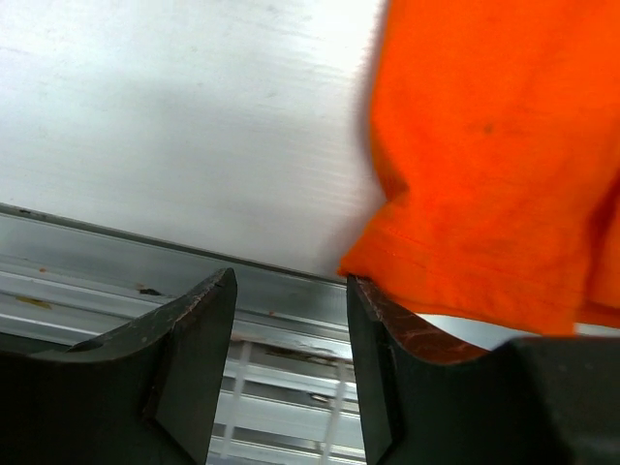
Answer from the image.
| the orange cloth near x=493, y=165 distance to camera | 14.3 cm |
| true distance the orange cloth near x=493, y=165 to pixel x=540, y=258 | 4.3 cm |
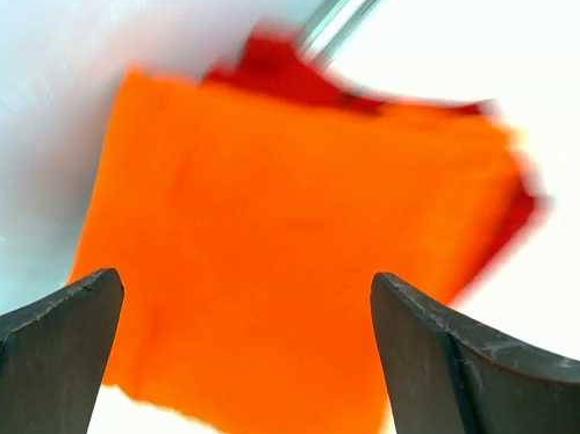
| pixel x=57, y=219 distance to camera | 29.6 cm |
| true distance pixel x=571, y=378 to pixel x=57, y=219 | 30.4 cm |
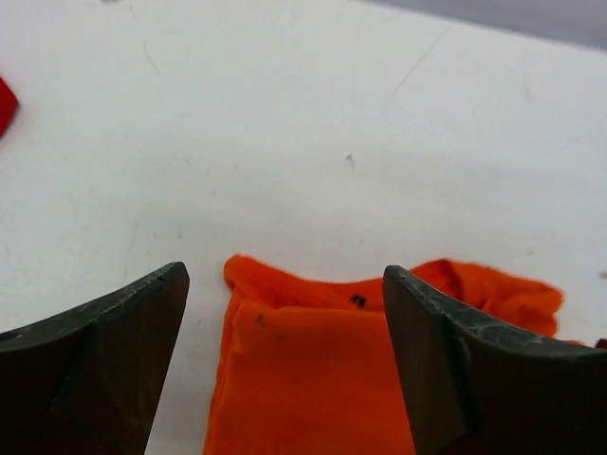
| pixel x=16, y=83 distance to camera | 30.0 cm |
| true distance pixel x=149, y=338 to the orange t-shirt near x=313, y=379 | 12.6 cm |
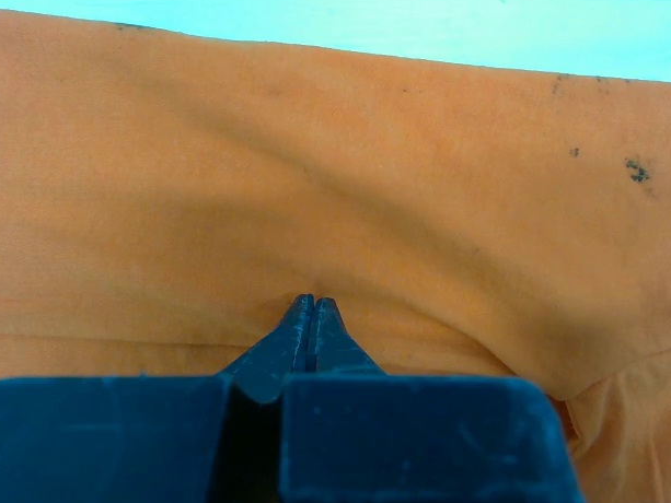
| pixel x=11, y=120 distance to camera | 15.1 cm |
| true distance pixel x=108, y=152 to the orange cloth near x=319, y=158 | 7.5 cm |
